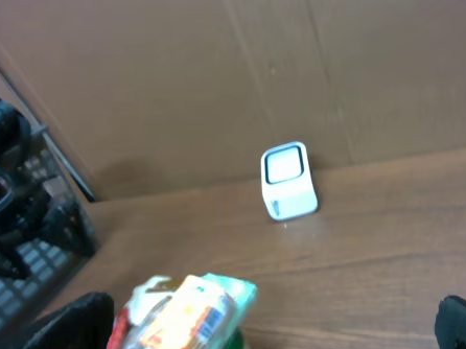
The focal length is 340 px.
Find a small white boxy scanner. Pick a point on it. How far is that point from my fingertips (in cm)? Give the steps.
Where the fingertips would meet: pixel (275, 311), depth ≈ 9.5 cm
Small white boxy scanner: pixel (289, 193), depth ≈ 58.3 cm
Forward = object depth - fingertip depth = 58.3 - 9.5 = 48.8 cm
Right of the fingertips ≈ 2.4 cm
Down from the fingertips ≈ -2.3 cm
Straight-line distance = sqrt(forward^2 + right^2 + down^2) = sqrt(48.8^2 + 2.4^2 + (-2.3)^2) = 48.9 cm
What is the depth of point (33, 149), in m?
0.633
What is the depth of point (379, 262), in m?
0.454
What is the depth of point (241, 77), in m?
0.670
